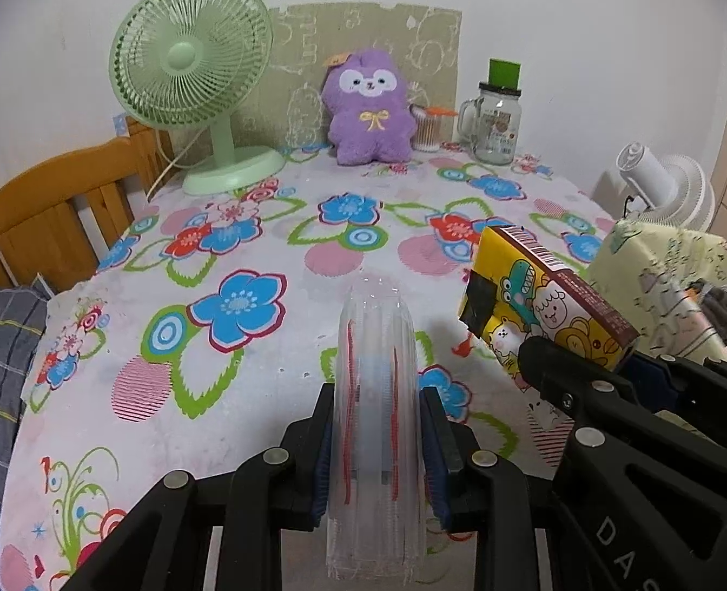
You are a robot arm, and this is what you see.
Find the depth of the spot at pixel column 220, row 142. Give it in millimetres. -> 444 millimetres.
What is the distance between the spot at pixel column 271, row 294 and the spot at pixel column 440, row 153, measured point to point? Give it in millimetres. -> 424 millimetres.
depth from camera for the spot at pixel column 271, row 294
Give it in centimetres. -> 26.5 centimetres.
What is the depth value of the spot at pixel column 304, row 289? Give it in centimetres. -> 26.8 centimetres.
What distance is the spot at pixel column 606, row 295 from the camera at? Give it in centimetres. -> 17.4 centimetres.
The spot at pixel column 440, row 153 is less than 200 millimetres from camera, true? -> Nope.
